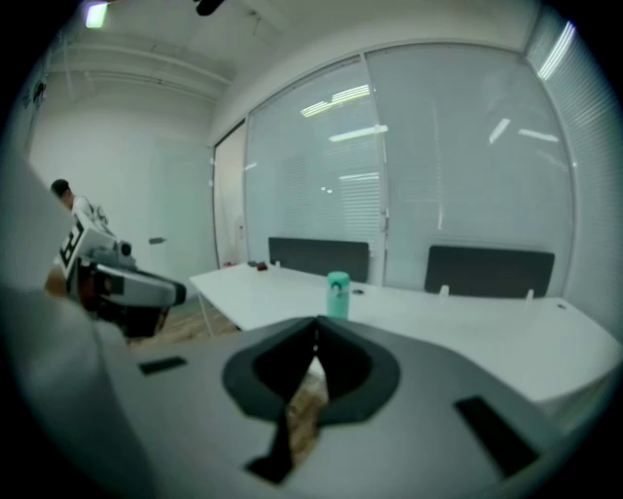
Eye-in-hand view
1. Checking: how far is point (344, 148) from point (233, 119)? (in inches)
Close to 67.0 inches.
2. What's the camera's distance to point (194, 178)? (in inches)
Point (194, 178) sits about 63.4 inches away.
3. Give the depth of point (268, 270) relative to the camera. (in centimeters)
Depth: 109.9 centimeters.
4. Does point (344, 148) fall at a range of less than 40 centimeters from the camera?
No
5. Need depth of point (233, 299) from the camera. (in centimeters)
65.6 centimeters, roughly.
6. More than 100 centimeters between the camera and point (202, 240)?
Yes
